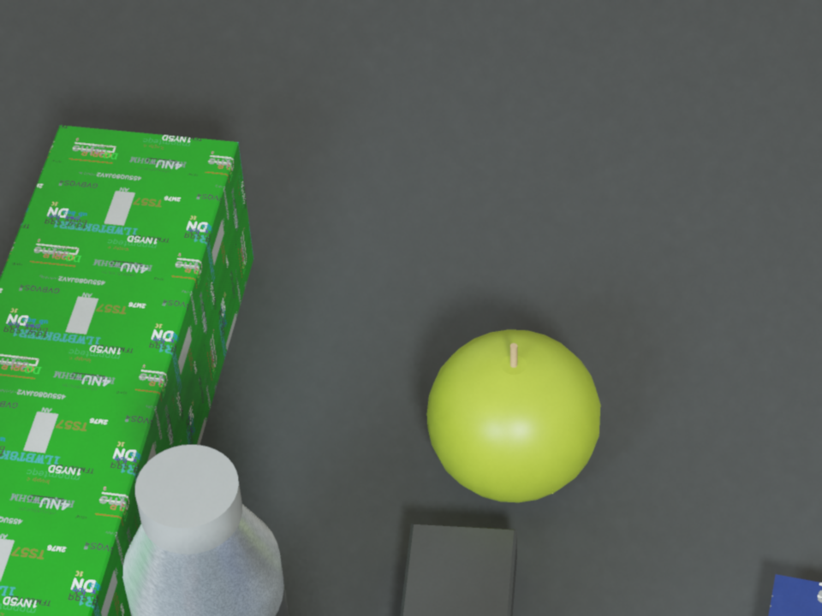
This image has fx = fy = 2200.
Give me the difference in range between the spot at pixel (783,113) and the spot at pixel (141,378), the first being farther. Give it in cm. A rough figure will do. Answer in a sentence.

The extra depth of the spot at pixel (783,113) over the spot at pixel (141,378) is 17 centimeters.

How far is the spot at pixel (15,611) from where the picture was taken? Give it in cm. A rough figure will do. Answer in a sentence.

The spot at pixel (15,611) appears at a camera distance of 69 centimeters.

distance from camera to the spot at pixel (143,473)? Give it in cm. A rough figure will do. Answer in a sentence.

The camera sees the spot at pixel (143,473) at a depth of 64 centimeters.

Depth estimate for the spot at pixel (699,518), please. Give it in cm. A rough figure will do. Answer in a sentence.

The range from the camera to the spot at pixel (699,518) is 79 centimeters.

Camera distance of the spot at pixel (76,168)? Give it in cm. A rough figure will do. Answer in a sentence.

The spot at pixel (76,168) lies at roughly 82 centimeters from the camera.

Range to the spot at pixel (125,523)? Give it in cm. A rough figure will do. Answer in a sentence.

Looking through the camera, the spot at pixel (125,523) is about 72 centimeters away.

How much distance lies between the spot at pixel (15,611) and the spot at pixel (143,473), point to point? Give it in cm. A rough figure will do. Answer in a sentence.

The spot at pixel (143,473) lies at a distance from the spot at pixel (15,611) of about 8 centimeters.

